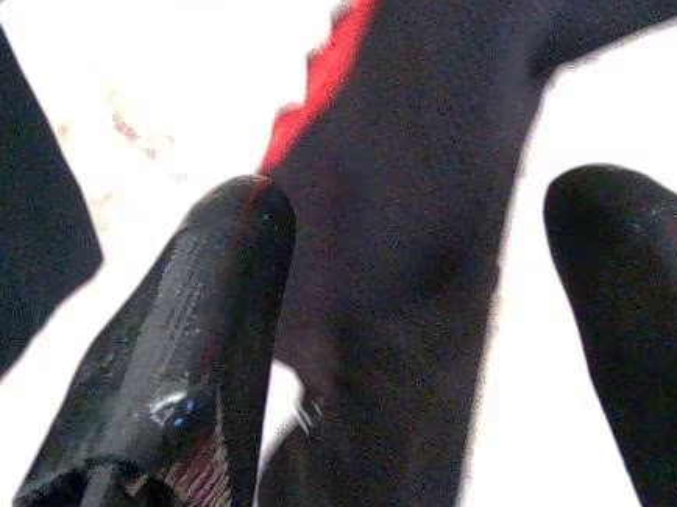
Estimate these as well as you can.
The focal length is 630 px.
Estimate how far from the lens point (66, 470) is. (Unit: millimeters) 56 mm.
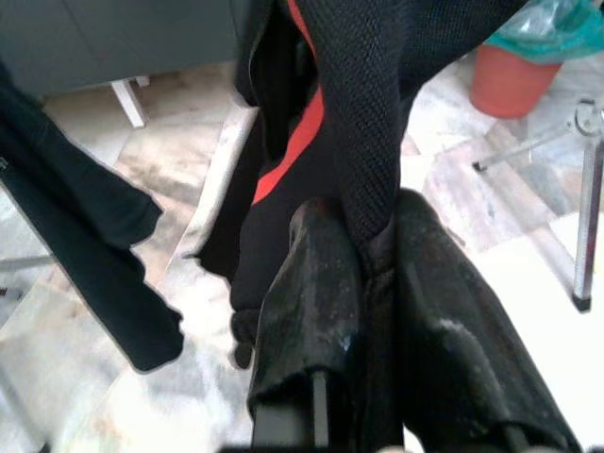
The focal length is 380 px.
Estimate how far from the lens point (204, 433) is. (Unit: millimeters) 666 mm.
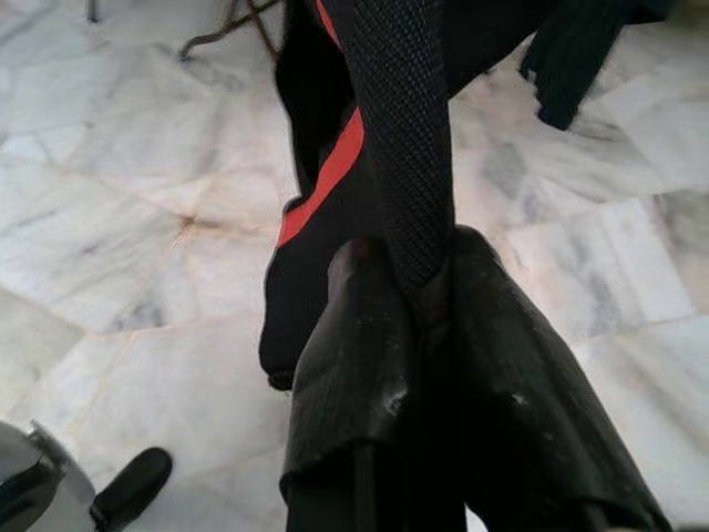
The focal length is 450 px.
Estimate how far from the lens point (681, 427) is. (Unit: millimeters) 765 mm.
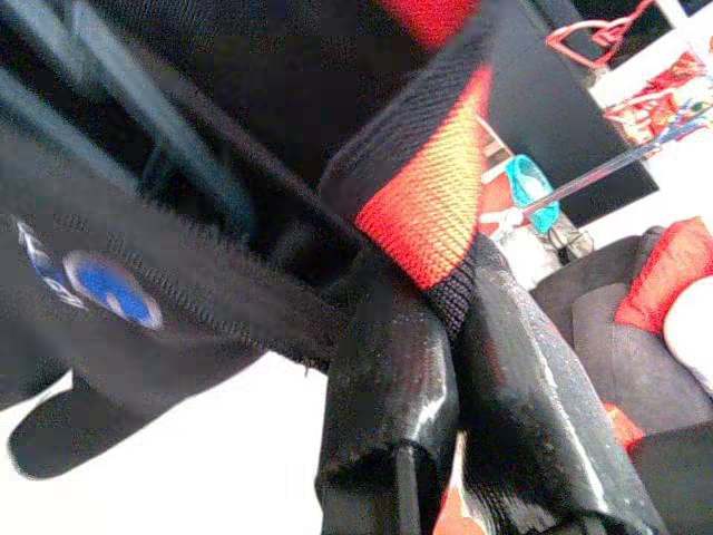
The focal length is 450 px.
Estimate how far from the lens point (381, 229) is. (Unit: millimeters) 64 mm.
